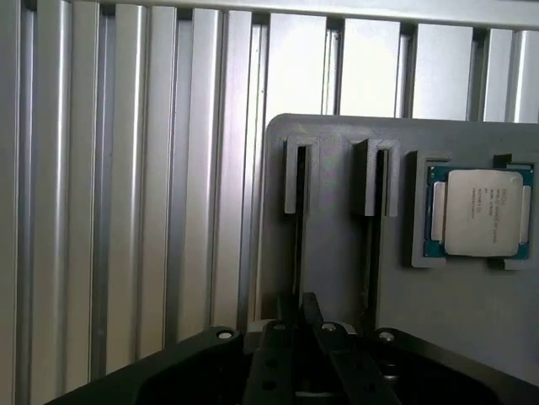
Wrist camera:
Depth estimate for the square silver processor located at (x=483, y=198), please. Use cm. ~15.8 centimetres
The square silver processor located at (x=483, y=198) width (cm)? ~3.7 centimetres
